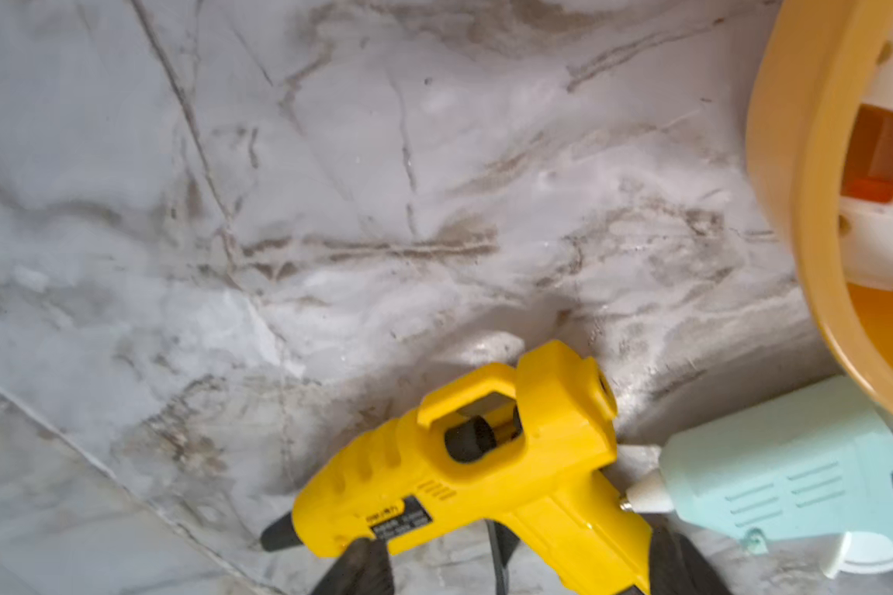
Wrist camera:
In this wrist-cam shot, is the teal glue gun seen at column 797, row 468 on the left or the right side of the fingers?
Answer: The teal glue gun seen at column 797, row 468? right.
Approach-axis distance from fingertips to the yellow glue gun seen at column 503, row 445, please. Roughly is fine.
Answer: About 51 millimetres, forward only.
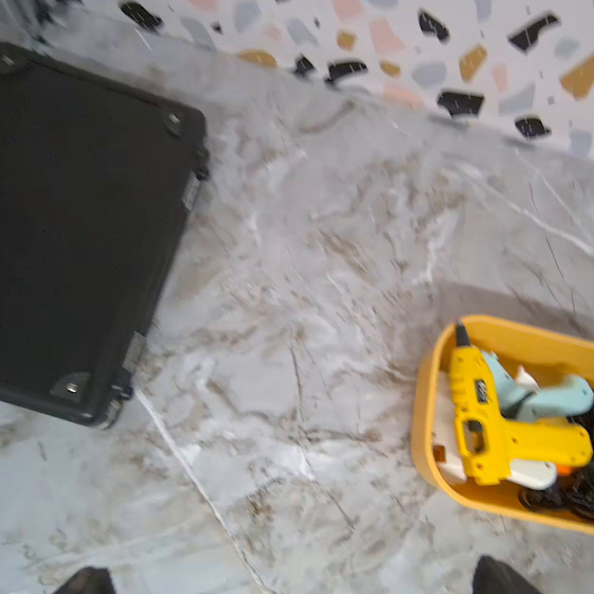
In this wrist-cam shot, is the yellow glue gun seen at column 493, row 440 on the left or the right side of the fingers?
Answer: The yellow glue gun seen at column 493, row 440? right.
Approach-axis distance from fingertips to the black case seen at column 11, row 296, please. Roughly is fine.
Answer: About 260 millimetres, forward only.
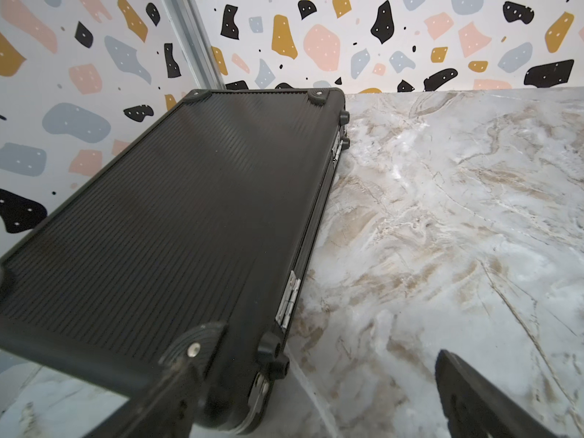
In this wrist-cam shot, is the black case seen at column 177, row 245 on the left or the right side of the fingers?
Answer: The black case seen at column 177, row 245? left.
Approach-axis distance from fingertips to the black case seen at column 177, row 245, please. Roughly is fine.
Answer: About 80 millimetres, forward only.
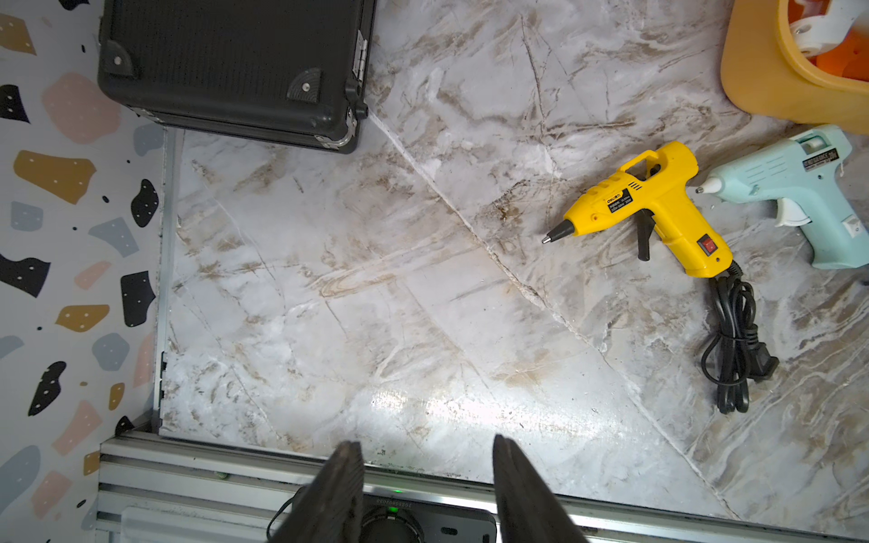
In this wrist-cam shot, is the yellow glue gun seen at column 656, row 195 on the left or the right side of the fingers?
Answer: The yellow glue gun seen at column 656, row 195? right.
Approach-axis distance from fingertips to the black case seen at column 255, row 69, please. Roughly is fine.
Answer: About 222 millimetres, forward only.
